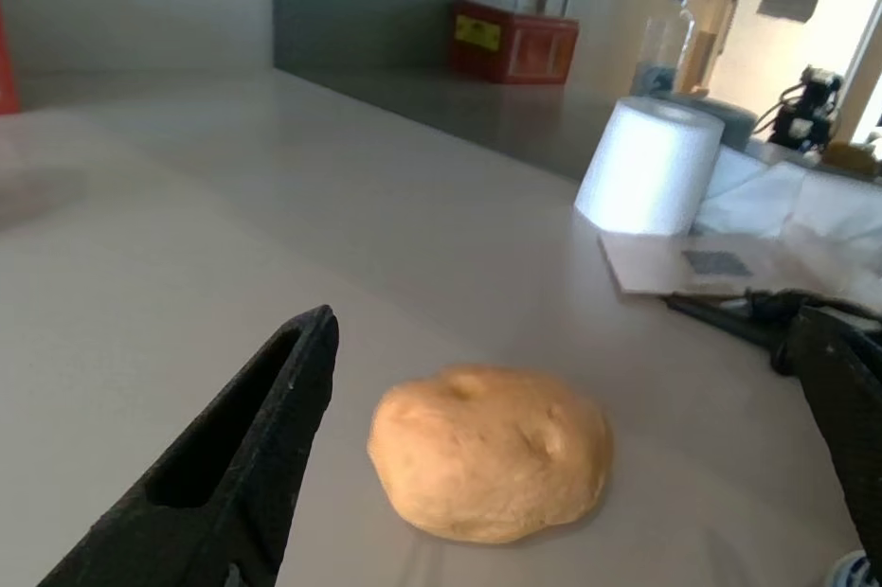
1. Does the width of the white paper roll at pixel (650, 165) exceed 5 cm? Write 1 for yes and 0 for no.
1
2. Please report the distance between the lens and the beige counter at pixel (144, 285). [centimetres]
31.5
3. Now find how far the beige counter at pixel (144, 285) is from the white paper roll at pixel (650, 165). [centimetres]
35.2
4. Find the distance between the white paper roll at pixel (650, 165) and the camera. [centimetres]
47.6
